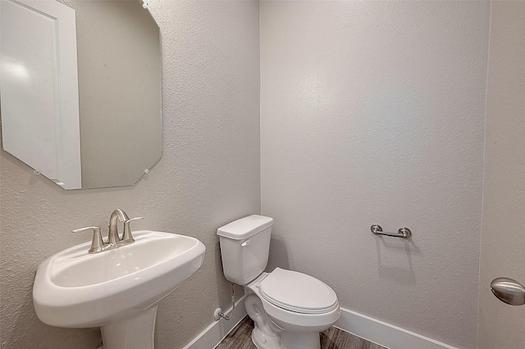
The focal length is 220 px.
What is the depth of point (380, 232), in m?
1.302
